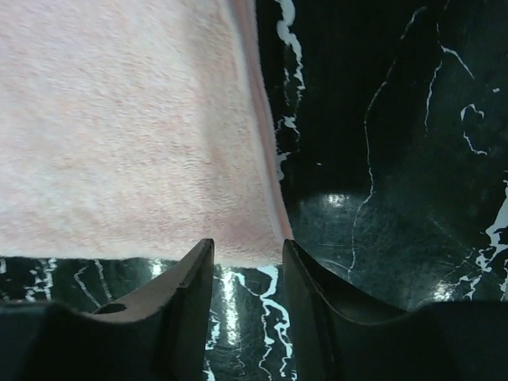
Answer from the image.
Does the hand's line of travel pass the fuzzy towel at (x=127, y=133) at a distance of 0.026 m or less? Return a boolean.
False
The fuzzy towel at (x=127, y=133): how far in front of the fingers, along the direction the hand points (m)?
Roughly 0.049 m
